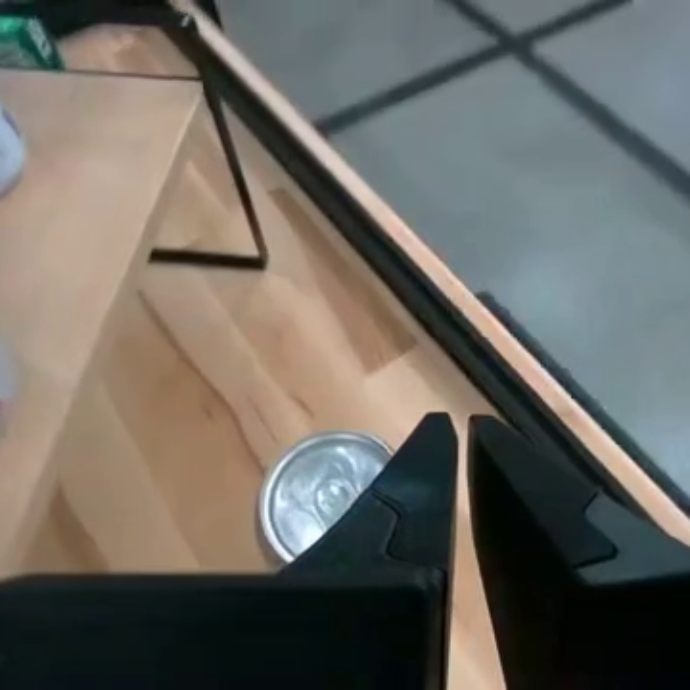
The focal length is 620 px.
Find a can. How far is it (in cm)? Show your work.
Position in the image: (326, 470)
Edge pixels: (263, 533), (364, 433)
Apparent span = √((364 - 263)² + (533 - 433)²) = 142 px
Physical span ≈ 4.9 cm
Distance from the camera = focal length · physical span / apparent span = 620 · 4.9 / 142 = 21.4 cm
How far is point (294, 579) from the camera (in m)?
0.037
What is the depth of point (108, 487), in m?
0.346
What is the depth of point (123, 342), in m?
0.392
